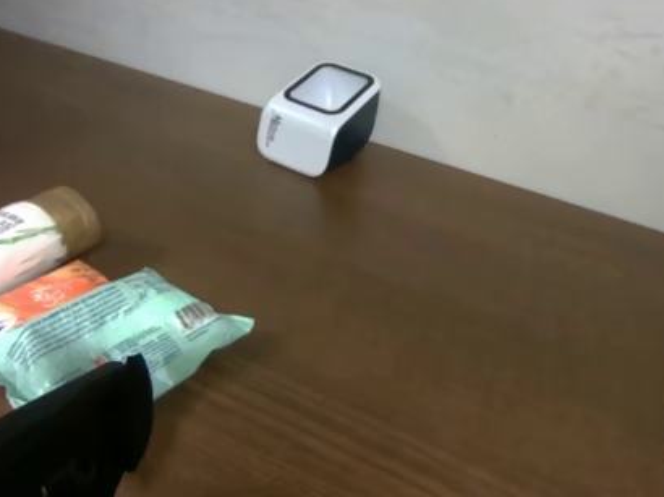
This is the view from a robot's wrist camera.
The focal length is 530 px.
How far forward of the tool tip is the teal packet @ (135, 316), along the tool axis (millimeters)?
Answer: 158 millimeters forward.
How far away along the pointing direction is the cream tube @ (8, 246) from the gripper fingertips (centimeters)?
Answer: I'd say 19.2 centimeters.
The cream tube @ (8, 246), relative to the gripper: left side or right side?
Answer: Left!
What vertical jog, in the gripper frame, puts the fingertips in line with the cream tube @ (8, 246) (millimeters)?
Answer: The up/down move of the end effector in its own frame that lines it up with the cream tube @ (8, 246) is 78 millimeters down.
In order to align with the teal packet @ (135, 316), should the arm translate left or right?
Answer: Left, that's it.
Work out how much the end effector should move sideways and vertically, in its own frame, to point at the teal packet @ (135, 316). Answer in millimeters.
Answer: It's 143 millimeters left and 101 millimeters down in the gripper's frame.
